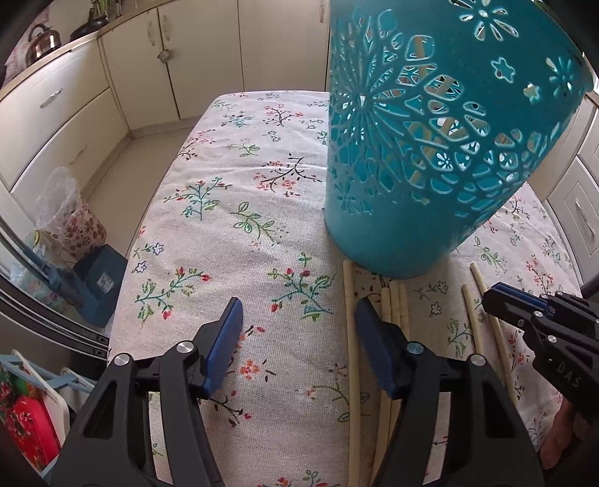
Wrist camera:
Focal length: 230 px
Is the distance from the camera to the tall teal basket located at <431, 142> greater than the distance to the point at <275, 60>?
no

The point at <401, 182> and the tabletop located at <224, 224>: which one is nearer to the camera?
the point at <401, 182>

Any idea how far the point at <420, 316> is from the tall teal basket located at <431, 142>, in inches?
4.2 inches

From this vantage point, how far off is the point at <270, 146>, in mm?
211 millimetres

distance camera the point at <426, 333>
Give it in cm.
11.9 centimetres

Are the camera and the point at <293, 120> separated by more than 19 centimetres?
yes

